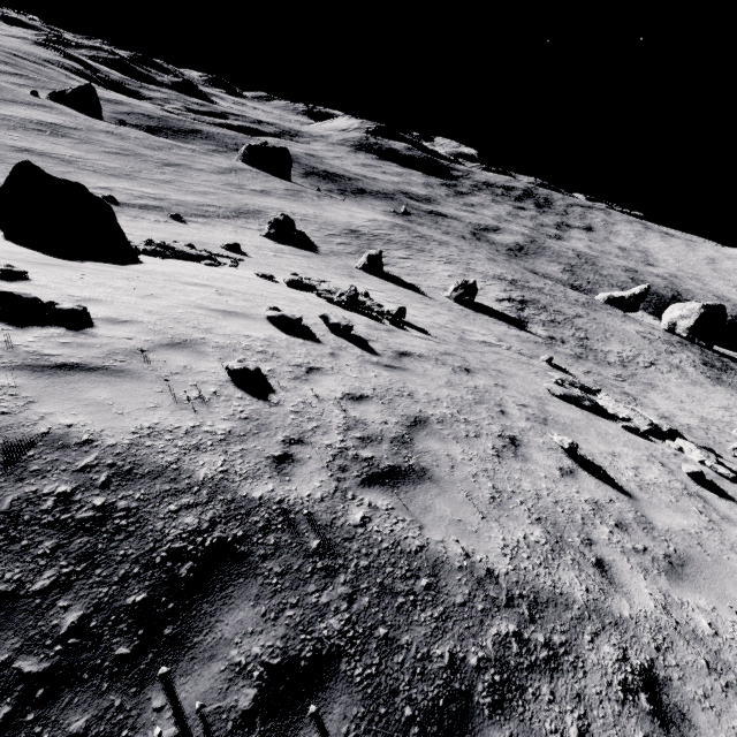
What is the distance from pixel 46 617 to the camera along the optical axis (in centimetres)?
243

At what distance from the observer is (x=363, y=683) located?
8.98 feet

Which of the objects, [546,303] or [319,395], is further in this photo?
[546,303]

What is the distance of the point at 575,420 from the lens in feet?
32.1

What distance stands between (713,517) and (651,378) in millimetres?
26294

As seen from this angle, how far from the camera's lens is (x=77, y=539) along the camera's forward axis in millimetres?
2820

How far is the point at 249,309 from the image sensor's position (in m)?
9.28

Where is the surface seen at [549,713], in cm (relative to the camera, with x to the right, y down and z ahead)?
(146, 278, 297)

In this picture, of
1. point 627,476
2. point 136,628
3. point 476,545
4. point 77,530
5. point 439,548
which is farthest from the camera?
point 627,476

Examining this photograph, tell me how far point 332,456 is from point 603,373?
2600 cm

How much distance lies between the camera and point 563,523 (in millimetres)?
5141

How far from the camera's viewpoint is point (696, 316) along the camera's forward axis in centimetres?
5188

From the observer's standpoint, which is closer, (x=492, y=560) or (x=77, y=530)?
(x=77, y=530)

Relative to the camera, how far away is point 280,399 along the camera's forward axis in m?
5.39

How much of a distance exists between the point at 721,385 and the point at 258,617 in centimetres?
4371

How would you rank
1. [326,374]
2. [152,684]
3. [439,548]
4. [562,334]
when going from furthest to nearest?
1. [562,334]
2. [326,374]
3. [439,548]
4. [152,684]

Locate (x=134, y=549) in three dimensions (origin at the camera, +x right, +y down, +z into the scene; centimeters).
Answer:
(-184, 142, 289)

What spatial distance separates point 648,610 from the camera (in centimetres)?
409

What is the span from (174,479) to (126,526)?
1.73ft

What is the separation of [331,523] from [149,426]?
2154 millimetres

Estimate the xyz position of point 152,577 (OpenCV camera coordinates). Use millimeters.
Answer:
(-1639, 1586, 2797)

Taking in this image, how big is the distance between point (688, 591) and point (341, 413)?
4976 mm
